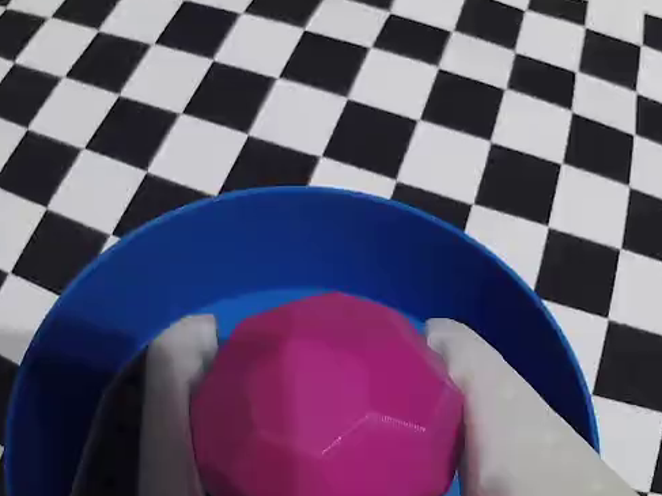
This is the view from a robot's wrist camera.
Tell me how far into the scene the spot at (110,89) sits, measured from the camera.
7.9 inches.

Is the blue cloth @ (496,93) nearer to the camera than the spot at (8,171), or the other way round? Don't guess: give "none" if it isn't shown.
none

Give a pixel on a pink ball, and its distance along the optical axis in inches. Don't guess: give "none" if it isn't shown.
(326,431), 3.2 inches

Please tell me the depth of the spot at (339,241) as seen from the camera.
6.0 inches.

